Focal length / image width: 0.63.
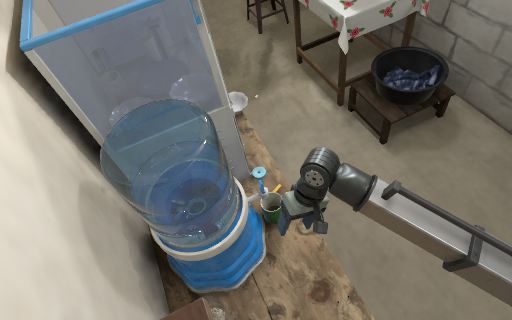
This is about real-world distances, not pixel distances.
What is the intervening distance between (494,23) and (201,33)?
6.511 feet

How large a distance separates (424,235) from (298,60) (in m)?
2.534

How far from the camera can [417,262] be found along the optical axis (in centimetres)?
175.9

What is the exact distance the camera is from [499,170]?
79.16 inches

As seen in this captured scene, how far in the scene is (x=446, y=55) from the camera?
2366 millimetres

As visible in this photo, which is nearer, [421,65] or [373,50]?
[421,65]

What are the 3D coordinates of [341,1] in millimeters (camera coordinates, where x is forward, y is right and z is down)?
(2071, 541, -1003)

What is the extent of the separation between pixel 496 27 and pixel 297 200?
2.014 meters

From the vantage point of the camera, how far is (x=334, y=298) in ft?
3.243

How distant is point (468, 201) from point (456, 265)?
5.185 ft

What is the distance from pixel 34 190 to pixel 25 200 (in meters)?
0.044

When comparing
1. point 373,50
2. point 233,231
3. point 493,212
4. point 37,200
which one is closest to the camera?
point 37,200

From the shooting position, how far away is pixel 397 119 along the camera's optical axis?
2.077m

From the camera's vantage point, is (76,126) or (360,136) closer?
(76,126)

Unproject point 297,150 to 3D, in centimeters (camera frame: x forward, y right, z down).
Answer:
(235.0, 29.8, -6.8)

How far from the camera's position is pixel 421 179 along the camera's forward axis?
2056 mm

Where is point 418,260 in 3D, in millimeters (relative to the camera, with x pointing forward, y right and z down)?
(1764, 876, 542)

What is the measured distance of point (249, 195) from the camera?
1.258 meters

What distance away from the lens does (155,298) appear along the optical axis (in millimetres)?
978

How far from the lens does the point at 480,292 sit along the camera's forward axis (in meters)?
1.627

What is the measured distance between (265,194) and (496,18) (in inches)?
74.35

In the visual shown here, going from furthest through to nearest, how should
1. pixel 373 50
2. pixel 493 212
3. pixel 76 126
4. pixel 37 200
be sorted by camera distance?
pixel 373 50 > pixel 493 212 > pixel 76 126 > pixel 37 200

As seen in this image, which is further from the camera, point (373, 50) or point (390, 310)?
point (373, 50)
